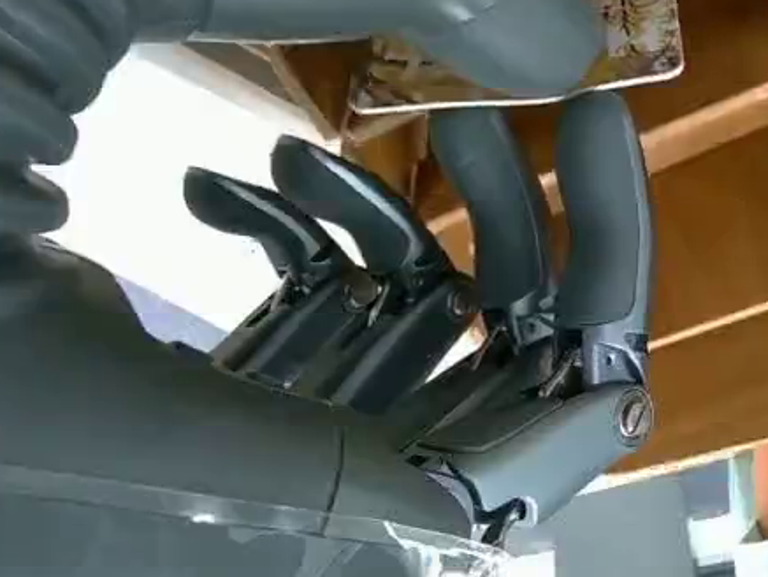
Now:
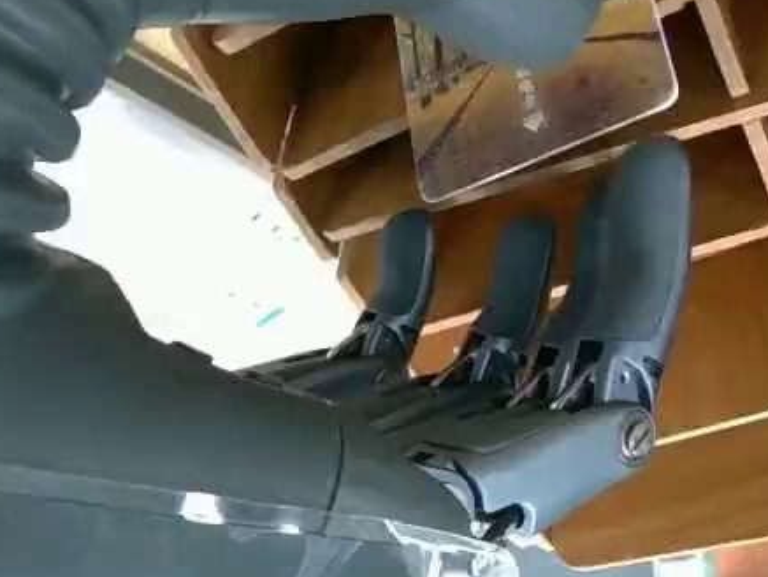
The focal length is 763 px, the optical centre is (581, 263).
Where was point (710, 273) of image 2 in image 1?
[745, 152]
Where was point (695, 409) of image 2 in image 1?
[736, 291]
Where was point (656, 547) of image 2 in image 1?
[700, 447]
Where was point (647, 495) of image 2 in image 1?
[686, 393]
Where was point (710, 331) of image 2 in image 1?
[748, 211]
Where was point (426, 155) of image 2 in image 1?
out of view
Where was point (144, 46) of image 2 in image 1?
out of view
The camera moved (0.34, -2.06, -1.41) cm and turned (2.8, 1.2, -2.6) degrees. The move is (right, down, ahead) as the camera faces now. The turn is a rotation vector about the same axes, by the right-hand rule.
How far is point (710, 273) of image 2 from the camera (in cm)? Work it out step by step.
In image 1: (745, 152)
Lens distortion: small
Corrected for the turn = (745, 152) rotated by (-2.8, -1.2, 2.6) degrees = (731, 197)
Parallax in y = 197 - 273 = -76 px
Pixels from centre = 197 - 263 = -66 px
Depth = (focal length * move down - pixels from centre * move ahead) / parallax = (763 * (-2.06) - (-66) * (-1.41)) / (-76) = (-1571.78 - 93.06) / (-76) = -1664.84 / (-76) = 21.9 cm
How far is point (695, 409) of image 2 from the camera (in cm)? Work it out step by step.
In image 1: (736, 291)
Lens distortion: small
Corrected for the turn = (736, 291) rotated by (-2.8, -1.2, 2.6) degrees = (718, 335)
Parallax in y = 335 - 409 = -74 px
Pixels from centre = 335 - 263 = 72 px
Depth = (focal length * move down - pixels from centre * move ahead) / parallax = (763 * (-2.06) - 72 * (-1.41)) / (-74) = (-1571.78 - (-101.52)) / (-74) = -1470.26 / (-74) = 19.9 cm
